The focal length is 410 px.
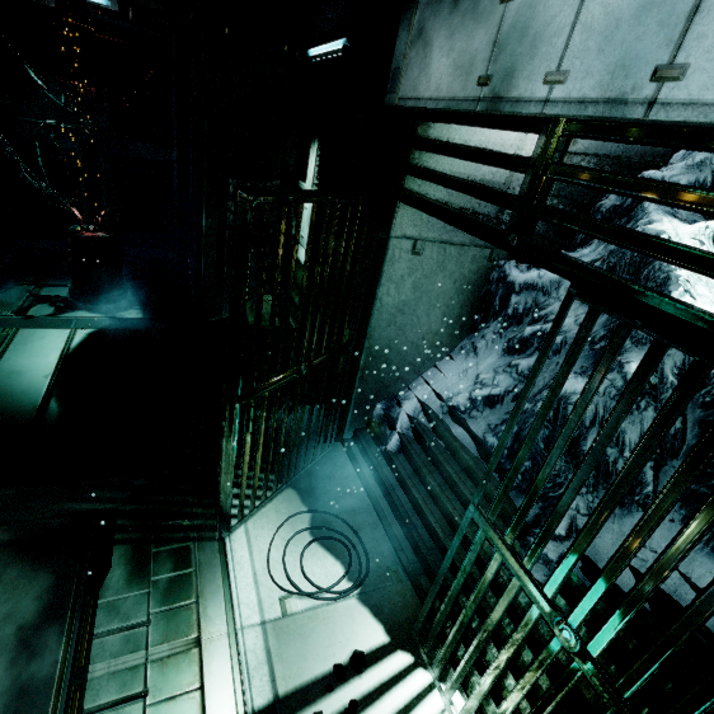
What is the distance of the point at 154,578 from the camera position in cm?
330

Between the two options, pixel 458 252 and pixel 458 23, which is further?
pixel 458 252

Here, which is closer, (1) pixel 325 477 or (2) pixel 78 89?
(1) pixel 325 477

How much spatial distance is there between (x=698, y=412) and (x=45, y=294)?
9.23 m

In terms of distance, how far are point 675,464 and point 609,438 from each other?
167 centimetres

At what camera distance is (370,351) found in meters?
4.58

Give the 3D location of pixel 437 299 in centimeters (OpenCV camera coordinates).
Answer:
(91, -66, 455)

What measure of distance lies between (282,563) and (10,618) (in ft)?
6.24

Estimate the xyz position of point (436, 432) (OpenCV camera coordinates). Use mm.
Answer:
(890, 831, 4542)

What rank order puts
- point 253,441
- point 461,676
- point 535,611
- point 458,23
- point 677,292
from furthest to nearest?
1. point 253,441
2. point 677,292
3. point 461,676
4. point 458,23
5. point 535,611

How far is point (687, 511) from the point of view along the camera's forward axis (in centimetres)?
280

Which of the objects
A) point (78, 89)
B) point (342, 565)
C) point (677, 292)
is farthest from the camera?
point (78, 89)

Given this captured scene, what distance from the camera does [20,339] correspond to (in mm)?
5688

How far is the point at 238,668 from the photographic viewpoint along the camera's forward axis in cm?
289

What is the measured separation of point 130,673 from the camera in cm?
275

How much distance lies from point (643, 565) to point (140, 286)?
893cm

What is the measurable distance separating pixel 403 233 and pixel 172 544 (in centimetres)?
354

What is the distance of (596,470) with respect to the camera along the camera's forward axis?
121 inches

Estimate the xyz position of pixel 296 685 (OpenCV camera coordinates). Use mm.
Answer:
(-415, 2271, 2871)

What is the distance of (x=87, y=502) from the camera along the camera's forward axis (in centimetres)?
376

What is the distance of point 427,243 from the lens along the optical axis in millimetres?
4129

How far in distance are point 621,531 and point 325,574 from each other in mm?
2386

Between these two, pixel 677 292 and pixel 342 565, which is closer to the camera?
pixel 677 292
